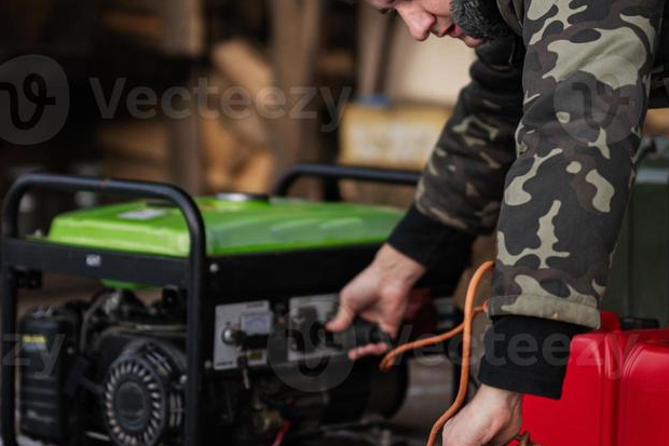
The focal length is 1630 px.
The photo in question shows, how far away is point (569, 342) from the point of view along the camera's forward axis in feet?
7.92

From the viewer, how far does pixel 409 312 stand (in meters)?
3.48

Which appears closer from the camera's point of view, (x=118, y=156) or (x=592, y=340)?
(x=592, y=340)

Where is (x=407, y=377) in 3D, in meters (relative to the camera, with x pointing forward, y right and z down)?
(3.73, 0.17, 0.35)

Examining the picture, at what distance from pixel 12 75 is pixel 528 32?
4846 millimetres

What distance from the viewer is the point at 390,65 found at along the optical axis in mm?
6779

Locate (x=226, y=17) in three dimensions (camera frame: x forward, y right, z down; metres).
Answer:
(7.64, -0.51, -0.96)

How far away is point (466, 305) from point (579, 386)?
0.37 meters

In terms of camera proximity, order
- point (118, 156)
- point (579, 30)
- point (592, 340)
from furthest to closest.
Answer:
1. point (118, 156)
2. point (592, 340)
3. point (579, 30)

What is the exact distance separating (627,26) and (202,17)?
202 inches

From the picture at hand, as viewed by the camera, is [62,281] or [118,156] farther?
[118,156]

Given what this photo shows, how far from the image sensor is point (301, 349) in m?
3.44

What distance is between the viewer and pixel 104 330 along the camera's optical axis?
355cm

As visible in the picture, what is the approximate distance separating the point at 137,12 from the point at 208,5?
0.37m

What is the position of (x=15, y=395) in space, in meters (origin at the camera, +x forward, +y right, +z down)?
(3.76, -0.72, 0.39)

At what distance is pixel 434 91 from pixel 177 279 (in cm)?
340

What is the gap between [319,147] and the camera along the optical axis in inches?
279

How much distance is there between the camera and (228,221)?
3332 millimetres

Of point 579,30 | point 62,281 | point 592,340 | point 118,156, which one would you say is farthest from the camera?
point 118,156

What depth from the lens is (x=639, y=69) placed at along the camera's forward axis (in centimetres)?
245

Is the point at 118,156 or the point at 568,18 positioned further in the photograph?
the point at 118,156

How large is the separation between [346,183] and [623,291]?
2.26 m

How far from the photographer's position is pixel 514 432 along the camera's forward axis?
2529mm
